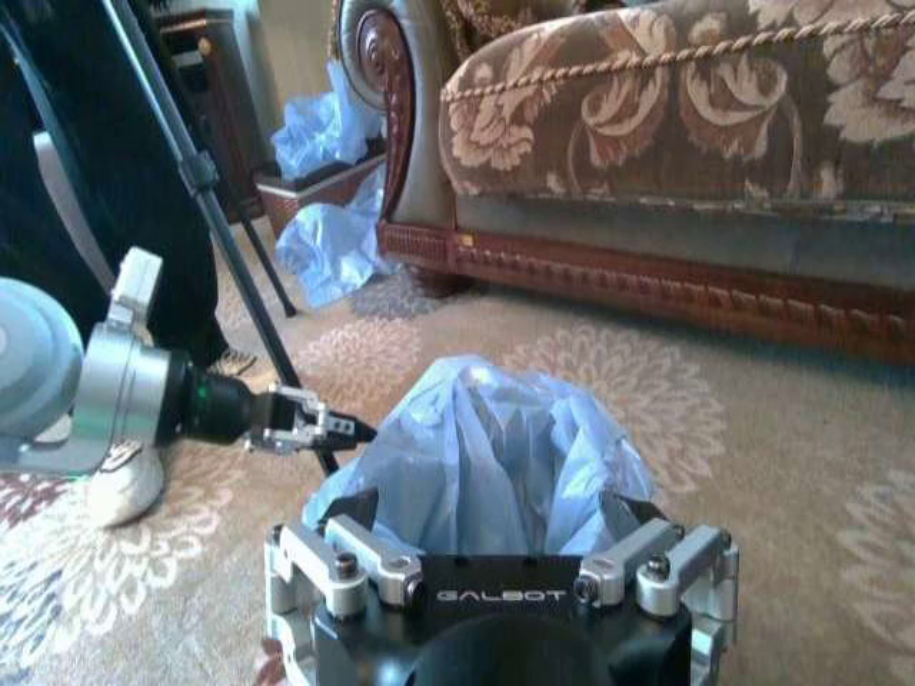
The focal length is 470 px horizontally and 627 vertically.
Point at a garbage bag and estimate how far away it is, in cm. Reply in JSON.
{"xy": [329, 246], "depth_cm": 148.5}
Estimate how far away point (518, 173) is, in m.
0.858
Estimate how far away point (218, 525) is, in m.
0.781
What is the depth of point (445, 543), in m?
0.389
